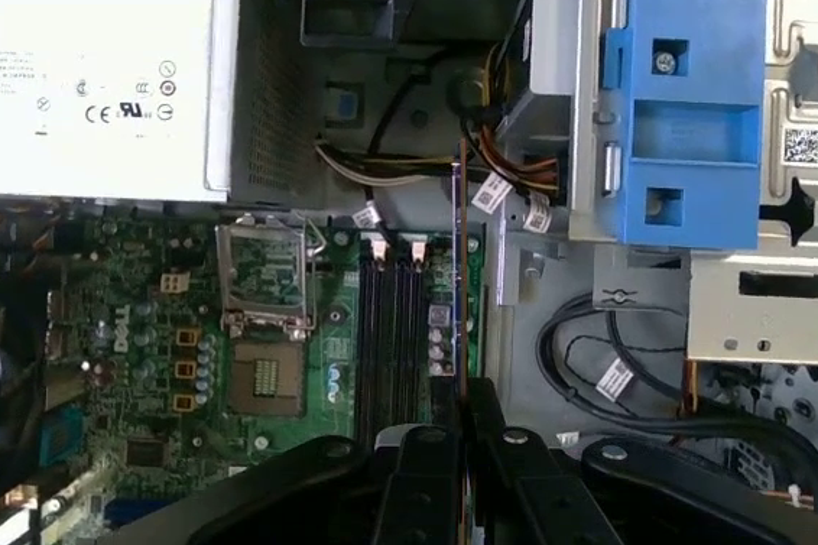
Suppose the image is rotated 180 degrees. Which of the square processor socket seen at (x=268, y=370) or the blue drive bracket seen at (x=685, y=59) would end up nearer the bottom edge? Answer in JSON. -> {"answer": "the blue drive bracket"}
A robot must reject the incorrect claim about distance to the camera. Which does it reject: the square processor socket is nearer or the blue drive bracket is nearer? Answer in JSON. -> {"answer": "the square processor socket is nearer"}
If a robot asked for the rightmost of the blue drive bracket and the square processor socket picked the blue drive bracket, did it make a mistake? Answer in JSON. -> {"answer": "no"}
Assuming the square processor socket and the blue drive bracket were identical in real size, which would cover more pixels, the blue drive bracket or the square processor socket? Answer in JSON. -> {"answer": "the blue drive bracket"}
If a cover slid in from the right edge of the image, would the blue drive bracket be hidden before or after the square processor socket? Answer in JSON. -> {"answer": "before"}
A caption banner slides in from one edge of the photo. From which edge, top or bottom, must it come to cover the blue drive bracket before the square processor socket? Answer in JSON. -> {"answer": "top"}
